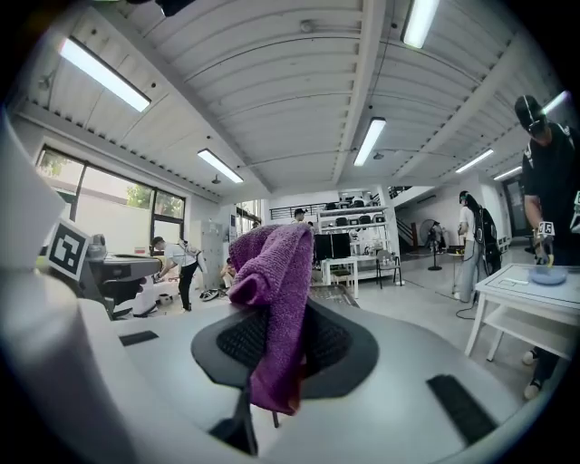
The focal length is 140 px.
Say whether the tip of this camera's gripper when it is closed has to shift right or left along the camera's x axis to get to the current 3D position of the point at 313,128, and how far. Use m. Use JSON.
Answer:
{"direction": "right", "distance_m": 0.409}

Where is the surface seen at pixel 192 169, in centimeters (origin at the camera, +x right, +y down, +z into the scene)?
(-221.9, -141.1, 265.3)

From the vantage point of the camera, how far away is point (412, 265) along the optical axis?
3.27 meters

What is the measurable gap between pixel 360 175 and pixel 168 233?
5486mm

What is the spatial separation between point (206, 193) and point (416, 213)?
713.4 cm

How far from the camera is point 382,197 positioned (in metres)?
3.60

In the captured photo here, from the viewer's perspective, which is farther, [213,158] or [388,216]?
[388,216]

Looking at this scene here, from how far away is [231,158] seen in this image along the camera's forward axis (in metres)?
2.54

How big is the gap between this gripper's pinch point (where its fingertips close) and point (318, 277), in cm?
396.5

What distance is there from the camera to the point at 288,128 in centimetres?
192.5

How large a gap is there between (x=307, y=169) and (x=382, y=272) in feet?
10.75

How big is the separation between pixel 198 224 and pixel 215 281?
5.275ft

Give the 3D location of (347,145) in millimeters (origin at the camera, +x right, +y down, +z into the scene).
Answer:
(1047, -1502, 2111)

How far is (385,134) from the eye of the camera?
1.94 metres

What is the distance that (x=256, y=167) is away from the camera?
118.15 inches

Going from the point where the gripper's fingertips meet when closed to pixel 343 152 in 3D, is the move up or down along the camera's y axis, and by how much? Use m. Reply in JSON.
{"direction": "up", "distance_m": 1.533}

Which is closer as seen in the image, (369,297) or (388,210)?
(369,297)

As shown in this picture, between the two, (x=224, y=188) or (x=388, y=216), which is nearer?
(x=388, y=216)

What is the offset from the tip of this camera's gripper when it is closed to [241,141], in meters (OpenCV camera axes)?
(-0.826, -1.615, 2.019)

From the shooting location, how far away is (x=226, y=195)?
4.47m

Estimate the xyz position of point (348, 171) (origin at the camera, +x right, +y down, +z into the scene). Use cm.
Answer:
(164.1, -159.8, 343.6)

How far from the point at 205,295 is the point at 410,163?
231.09 inches

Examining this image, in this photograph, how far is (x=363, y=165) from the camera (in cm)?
308.1

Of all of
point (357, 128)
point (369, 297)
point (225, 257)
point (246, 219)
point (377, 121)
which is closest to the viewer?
point (377, 121)

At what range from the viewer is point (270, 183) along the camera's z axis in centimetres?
393.5

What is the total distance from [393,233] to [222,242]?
488.2cm

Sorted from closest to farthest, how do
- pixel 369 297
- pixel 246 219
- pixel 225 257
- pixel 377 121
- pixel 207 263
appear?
pixel 377 121 → pixel 369 297 → pixel 207 263 → pixel 225 257 → pixel 246 219
